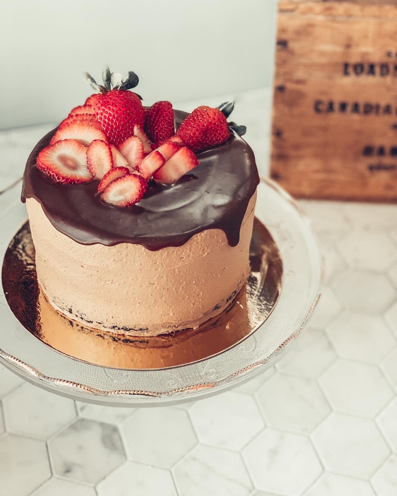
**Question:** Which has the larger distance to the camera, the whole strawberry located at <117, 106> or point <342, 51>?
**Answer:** point <342, 51>

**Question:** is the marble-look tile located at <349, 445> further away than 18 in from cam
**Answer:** yes

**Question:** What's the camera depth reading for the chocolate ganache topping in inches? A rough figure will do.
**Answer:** ~25 in

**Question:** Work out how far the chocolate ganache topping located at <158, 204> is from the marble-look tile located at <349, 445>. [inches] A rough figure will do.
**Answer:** ~10 in

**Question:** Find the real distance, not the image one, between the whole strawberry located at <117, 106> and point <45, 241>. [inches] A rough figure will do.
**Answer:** ~4 in

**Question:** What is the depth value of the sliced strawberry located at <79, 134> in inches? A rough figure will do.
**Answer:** ~25 in

